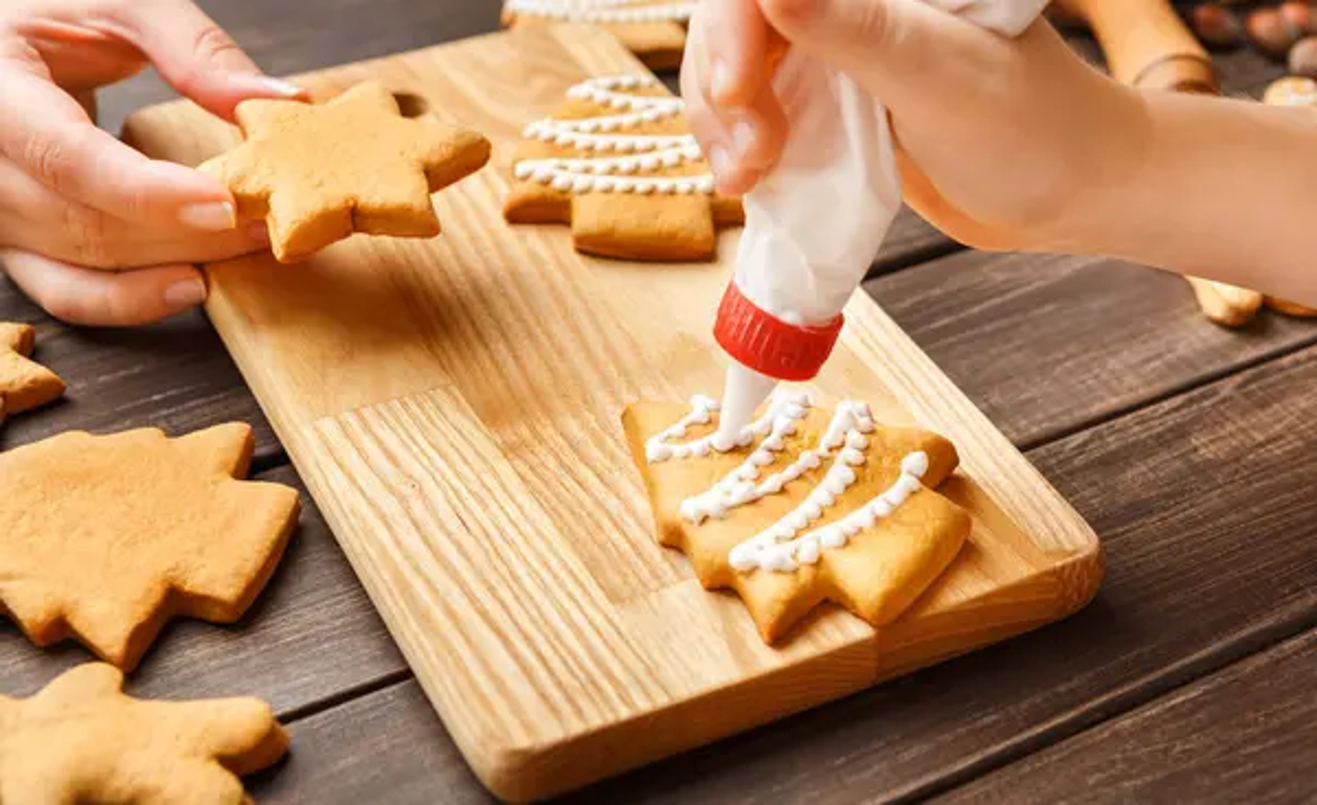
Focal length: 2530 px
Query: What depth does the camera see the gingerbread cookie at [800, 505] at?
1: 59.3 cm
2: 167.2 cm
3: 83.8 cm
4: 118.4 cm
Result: 1: 59.3 cm
